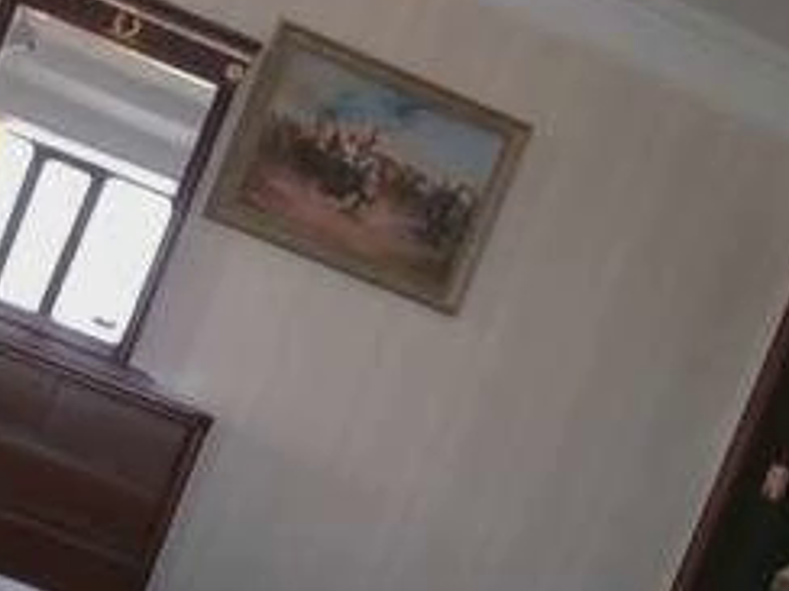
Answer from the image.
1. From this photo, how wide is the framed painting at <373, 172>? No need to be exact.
0.8 m
